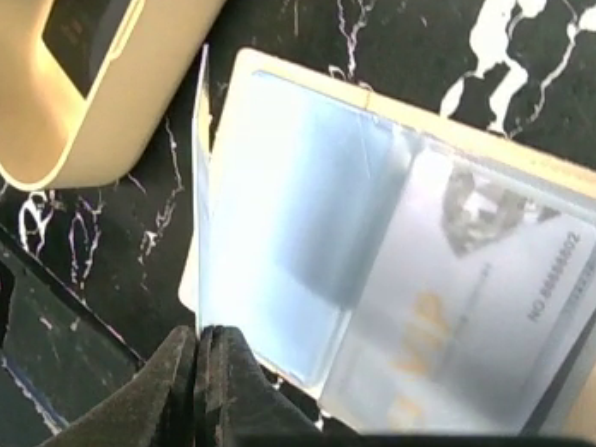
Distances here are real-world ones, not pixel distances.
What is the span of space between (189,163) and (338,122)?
7.9cm

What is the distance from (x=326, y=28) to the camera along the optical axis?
0.745 ft

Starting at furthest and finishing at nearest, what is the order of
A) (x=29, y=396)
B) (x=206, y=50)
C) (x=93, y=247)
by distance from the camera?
1. (x=29, y=396)
2. (x=93, y=247)
3. (x=206, y=50)

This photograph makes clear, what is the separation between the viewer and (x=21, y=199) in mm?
353

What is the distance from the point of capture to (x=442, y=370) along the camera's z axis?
0.643ft

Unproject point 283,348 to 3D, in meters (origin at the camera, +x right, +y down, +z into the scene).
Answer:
(-0.005, 0.044, 0.234)

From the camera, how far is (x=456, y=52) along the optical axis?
7.89 inches

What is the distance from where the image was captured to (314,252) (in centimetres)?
22.3

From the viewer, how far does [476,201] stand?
0.616 ft

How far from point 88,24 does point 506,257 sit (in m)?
0.205

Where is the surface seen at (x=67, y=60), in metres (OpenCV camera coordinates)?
(-0.105, -0.074, 0.303)

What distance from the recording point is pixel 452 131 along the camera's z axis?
0.652ft

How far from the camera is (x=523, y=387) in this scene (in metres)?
0.182

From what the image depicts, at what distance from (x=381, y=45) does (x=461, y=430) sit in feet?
0.387

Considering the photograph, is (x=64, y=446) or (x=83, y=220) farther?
(x=83, y=220)

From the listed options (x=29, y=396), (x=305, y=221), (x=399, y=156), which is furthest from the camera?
(x=29, y=396)

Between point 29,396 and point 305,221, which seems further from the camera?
point 29,396

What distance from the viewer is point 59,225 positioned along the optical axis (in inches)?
13.07

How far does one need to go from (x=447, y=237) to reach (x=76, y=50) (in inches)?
7.63

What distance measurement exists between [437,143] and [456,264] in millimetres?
35

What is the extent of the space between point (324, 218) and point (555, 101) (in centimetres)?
7.5

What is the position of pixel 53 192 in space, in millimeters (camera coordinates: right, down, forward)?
(-123, -16, 332)

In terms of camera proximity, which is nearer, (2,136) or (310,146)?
(310,146)
